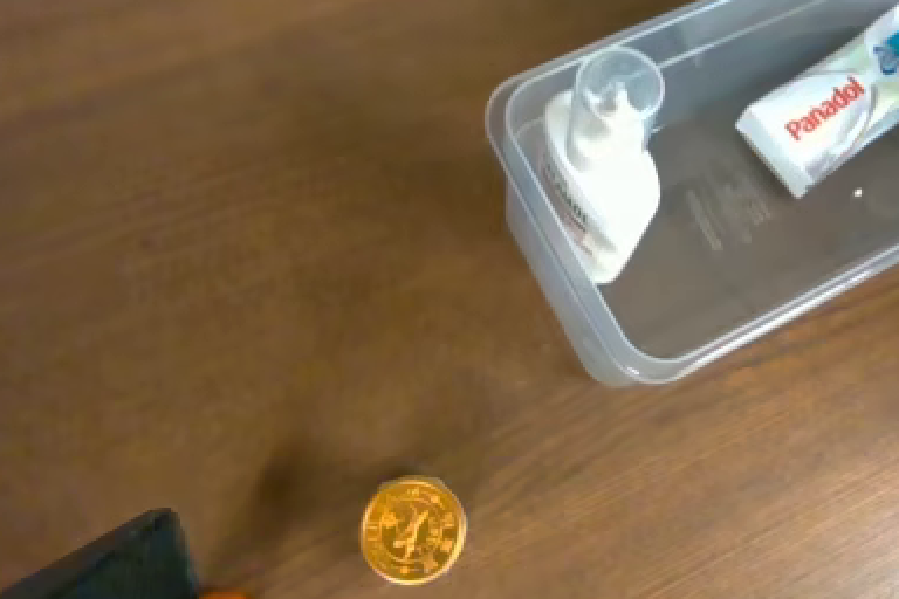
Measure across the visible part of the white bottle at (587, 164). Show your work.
Actual span: about 4.3 cm
Edge pixels: (542, 163), (654, 167)
Apparent span = sqrt((654 - 542)^2 + (167 - 163)^2) = 112 px
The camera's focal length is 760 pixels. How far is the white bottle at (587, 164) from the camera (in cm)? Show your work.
Distance from the camera = focal length * actual span / apparent span = 760 * 4.3 / 112 = 29.2 cm
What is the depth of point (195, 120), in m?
0.383
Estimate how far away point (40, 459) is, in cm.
32.8
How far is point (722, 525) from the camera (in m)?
0.355
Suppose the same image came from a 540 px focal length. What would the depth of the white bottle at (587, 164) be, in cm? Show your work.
Distance from the camera = focal length * actual span / apparent span = 540 * 4.3 / 112 = 20.7 cm
